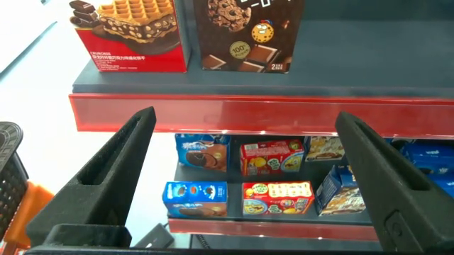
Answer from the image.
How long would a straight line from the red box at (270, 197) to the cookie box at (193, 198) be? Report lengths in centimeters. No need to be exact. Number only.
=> 16
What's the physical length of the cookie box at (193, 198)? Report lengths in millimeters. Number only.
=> 128
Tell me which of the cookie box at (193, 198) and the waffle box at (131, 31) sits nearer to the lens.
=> waffle box
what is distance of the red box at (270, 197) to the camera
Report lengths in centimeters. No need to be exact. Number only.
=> 47
